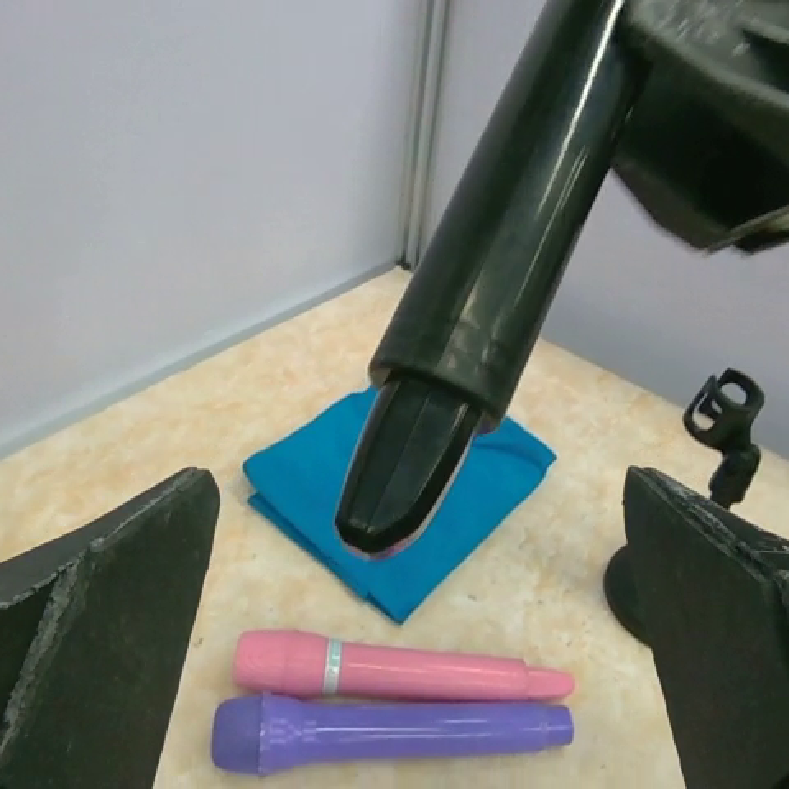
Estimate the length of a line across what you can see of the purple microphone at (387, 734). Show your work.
Real size ≈ 23.3 cm
Opposite edges: (212, 734), (572, 734)
Apparent size = 572 − 212 = 360 px
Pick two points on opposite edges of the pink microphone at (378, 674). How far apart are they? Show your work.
Real size ≈ 22.7 cm
Opposite edges: (235, 656), (561, 698)
Apparent size = √((561 − 235)² + (698 − 656)²) = 329 px
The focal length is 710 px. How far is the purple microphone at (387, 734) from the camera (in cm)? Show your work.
Distance = focal length × real size ÷ apparent size = 710 × 23.3 ÷ 360 = 46.0 cm
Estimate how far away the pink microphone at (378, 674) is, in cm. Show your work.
Distance = focal length × real size ÷ apparent size = 710 × 22.7 ÷ 329 = 49.0 cm
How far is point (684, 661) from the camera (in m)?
0.116
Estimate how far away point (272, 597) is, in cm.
55.5
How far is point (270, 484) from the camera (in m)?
0.613
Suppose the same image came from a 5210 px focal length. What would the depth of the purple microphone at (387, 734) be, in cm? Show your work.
Distance = focal length × real size ÷ apparent size = 5210 × 23.3 ÷ 360 = 337.2 cm
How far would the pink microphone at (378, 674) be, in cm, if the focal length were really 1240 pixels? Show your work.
Distance = focal length × real size ÷ apparent size = 1240 × 22.7 ÷ 329 = 85.6 cm
